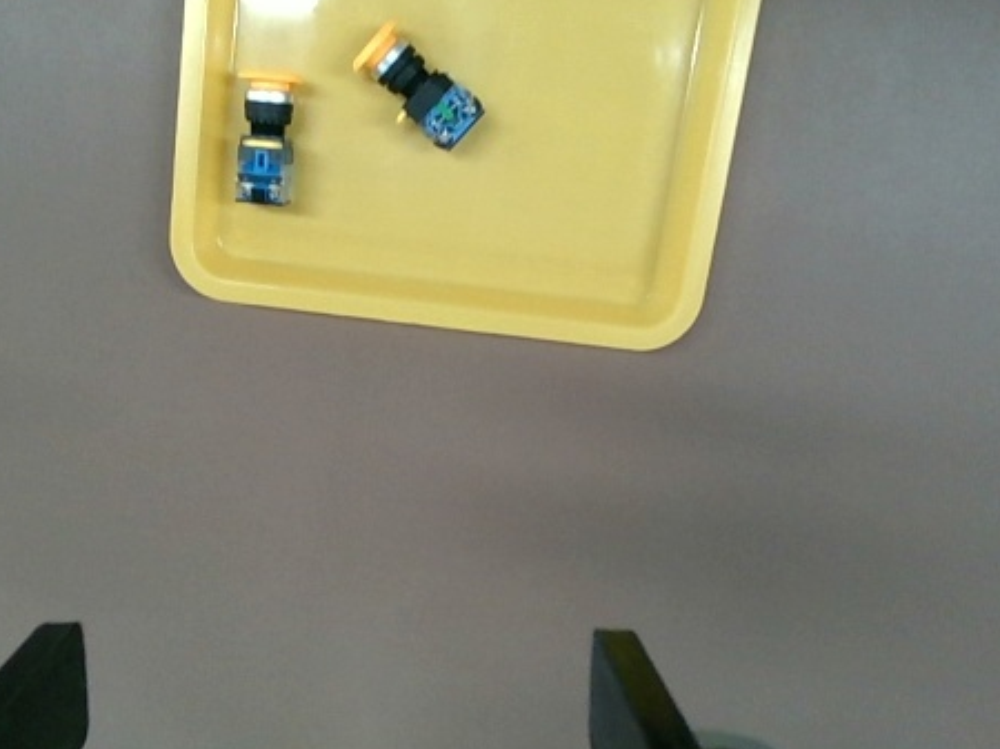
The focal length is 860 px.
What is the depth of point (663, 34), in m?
0.527
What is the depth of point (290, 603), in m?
0.609
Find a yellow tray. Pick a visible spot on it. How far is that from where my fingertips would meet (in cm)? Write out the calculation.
Where the fingertips would meet: at (346, 647), depth ~ 16.4 cm
Yellow tray: at (592, 10), depth ~ 52.5 cm
Ahead = object depth - fingertip depth = 52.5 - 16.4 = 36.1 cm
Right of the fingertips ~ 12.6 cm
Down from the fingertips ~ -25.9 cm
Distance = sqrt(ahead**2 + right**2 + down**2) = sqrt(36.1**2 + 12.6**2 + (-25.9)**2) = 46.2 cm
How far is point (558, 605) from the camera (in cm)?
60.6
